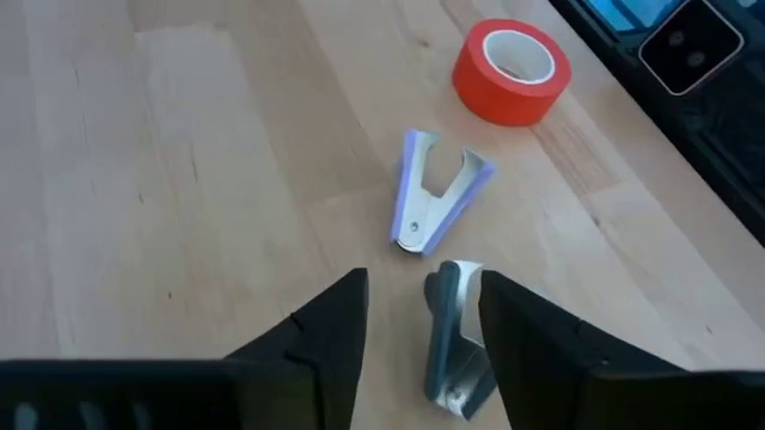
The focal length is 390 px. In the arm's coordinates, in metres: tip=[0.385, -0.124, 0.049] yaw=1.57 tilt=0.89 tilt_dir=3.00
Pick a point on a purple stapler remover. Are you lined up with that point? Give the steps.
Purple stapler remover: at (427, 196)
Spot straight below the gripper: (389, 335)
Offset right in the image: about 0.015 m
Offset up in the image: about 0.058 m
Image right, in the arm's axes = (cos(yaw), sin(yaw)) = (cos(1.57), sin(1.57)) = (0.001, 1.000)
Image up, in the arm's axes = (-sin(yaw), cos(yaw)) = (-1.000, 0.001)
Move = offset right * image right + offset up * image up = 0.015 * (0.001, 1.000) + 0.058 * (-1.000, 0.001) = (-0.058, 0.015) m
Target = tip + move = (0.385, -0.124) + (-0.058, 0.015) = (0.327, -0.109) m
Length of the move = sqrt((-0.058)^2 + 0.015^2) = 0.060 m
Lined up (within 0.02 m)? 0.060 >= 0.02, so no
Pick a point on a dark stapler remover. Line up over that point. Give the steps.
Dark stapler remover: at (454, 341)
Spot straight below the gripper: (389, 335)
Offset right in the image: about 0.018 m
Offset up in the image: about -0.008 m
Image right, in the arm's axes = (cos(yaw), sin(yaw)) = (cos(1.57), sin(1.57)) = (0.001, 1.000)
Image up, in the arm's axes = (-sin(yaw), cos(yaw)) = (-1.000, 0.001)
Move = offset right * image right + offset up * image up = 0.018 * (0.001, 1.000) + (-0.008) * (-1.000, 0.001) = (0.008, 0.018) m
Target = tip + move = (0.385, -0.124) + (0.008, 0.018) = (0.393, -0.106) m
Length of the move = sqrt(0.008^2 + 0.018^2) = 0.01970 m
Lined up before moving (within 0.02 m)? 0.01970 < 0.02, so yes
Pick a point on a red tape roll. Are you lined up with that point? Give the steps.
Red tape roll: at (512, 73)
Spot straight below the gripper: (389, 335)
Offset right in the image: about 0.070 m
Offset up in the image: about 0.147 m
Image right, in the arm's axes = (cos(yaw), sin(yaw)) = (cos(1.57), sin(1.57)) = (0.001, 1.000)
Image up, in the arm's axes = (-sin(yaw), cos(yaw)) = (-1.000, 0.001)
Move = offset right * image right + offset up * image up = 0.070 * (0.001, 1.000) + 0.147 * (-1.000, 0.001) = (-0.147, 0.070) m
Target = tip + move = (0.385, -0.124) + (-0.147, 0.070) = (0.238, -0.054) m
Length of the move = sqrt((-0.147)^2 + 0.070^2) = 0.163 m
Lined up (within 0.02 m)? 0.163 >= 0.02, so no
